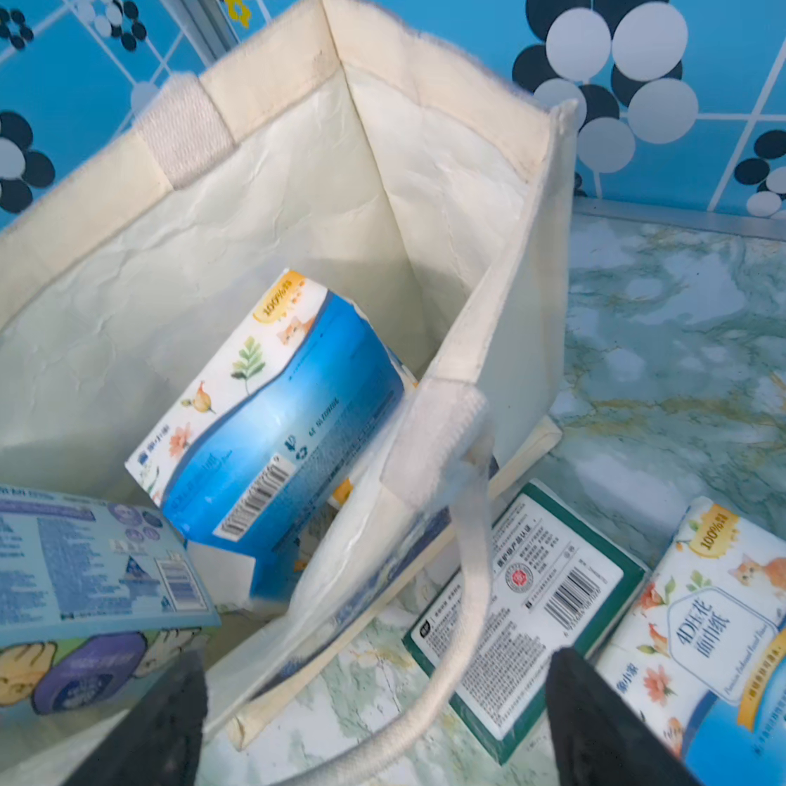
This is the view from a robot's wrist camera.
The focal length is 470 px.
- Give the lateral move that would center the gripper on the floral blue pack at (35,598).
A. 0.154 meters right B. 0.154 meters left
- B.
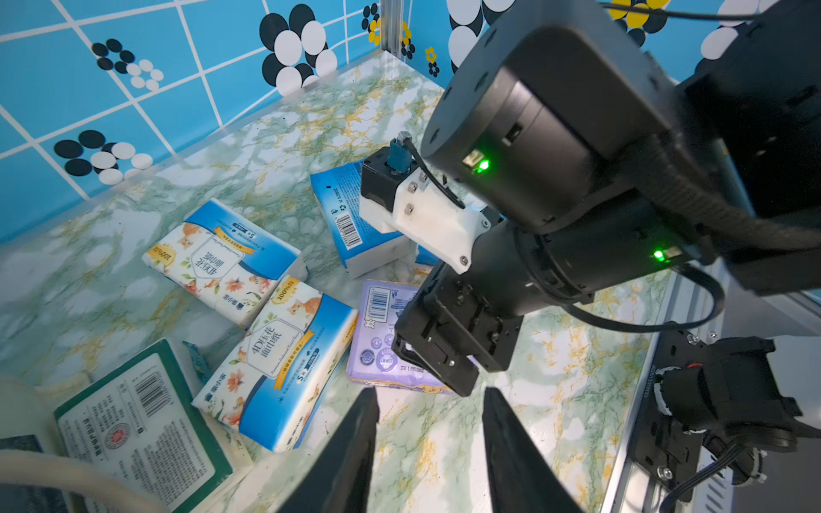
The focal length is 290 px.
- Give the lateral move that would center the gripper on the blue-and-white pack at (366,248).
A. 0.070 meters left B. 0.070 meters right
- A.
